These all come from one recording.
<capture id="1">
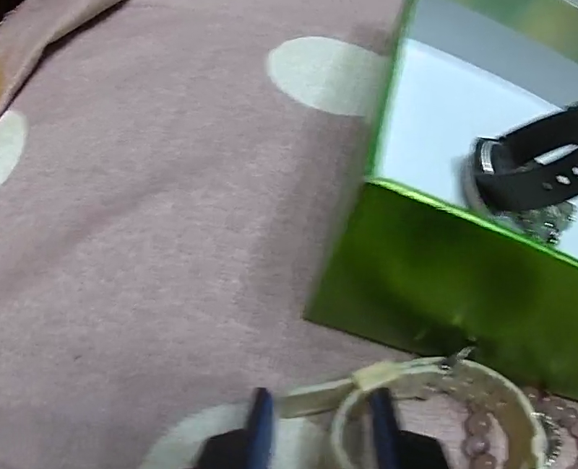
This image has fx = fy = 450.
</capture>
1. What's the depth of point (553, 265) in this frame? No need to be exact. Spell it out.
Nine centimetres.
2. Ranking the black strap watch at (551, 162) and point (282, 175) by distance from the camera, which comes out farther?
Point (282, 175).
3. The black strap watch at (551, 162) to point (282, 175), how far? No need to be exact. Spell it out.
Eleven centimetres.
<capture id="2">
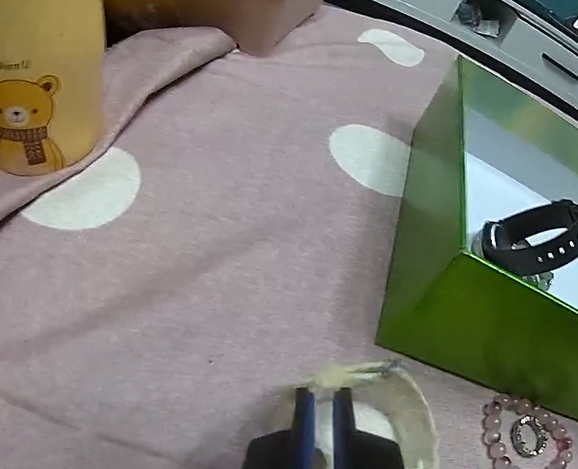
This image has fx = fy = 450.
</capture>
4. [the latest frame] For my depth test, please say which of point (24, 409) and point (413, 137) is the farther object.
Point (413, 137).
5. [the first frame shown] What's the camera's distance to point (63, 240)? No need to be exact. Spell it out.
Fifteen centimetres.
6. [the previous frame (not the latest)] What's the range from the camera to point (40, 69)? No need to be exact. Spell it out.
Twenty centimetres.
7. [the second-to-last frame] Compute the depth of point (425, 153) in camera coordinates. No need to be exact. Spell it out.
Twenty centimetres.
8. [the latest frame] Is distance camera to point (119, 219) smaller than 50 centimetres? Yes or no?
Yes.
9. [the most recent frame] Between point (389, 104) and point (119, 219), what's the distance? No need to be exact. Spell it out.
Twenty-four centimetres.
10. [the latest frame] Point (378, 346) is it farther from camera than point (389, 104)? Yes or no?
No.
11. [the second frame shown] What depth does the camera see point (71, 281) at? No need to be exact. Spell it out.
Eighteen centimetres.
